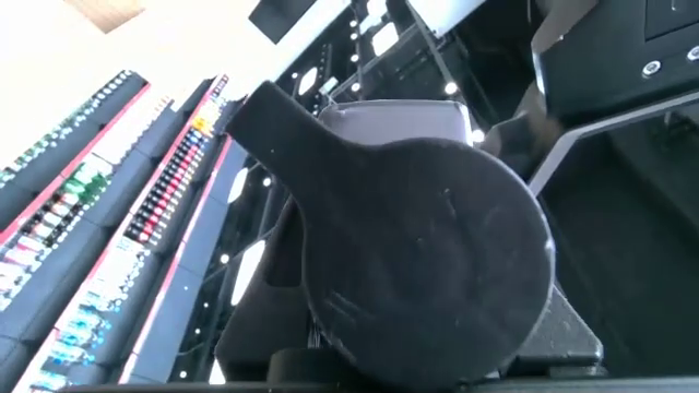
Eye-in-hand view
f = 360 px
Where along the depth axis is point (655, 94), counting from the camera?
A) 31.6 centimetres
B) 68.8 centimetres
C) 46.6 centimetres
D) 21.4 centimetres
D)

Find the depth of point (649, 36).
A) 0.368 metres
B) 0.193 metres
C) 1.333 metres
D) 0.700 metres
B)

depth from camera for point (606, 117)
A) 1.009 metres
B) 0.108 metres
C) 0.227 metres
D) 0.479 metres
C)

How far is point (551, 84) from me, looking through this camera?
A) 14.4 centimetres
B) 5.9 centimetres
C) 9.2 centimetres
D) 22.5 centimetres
D)

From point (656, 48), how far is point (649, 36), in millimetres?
9 millimetres.

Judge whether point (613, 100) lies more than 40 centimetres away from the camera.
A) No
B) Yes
A)

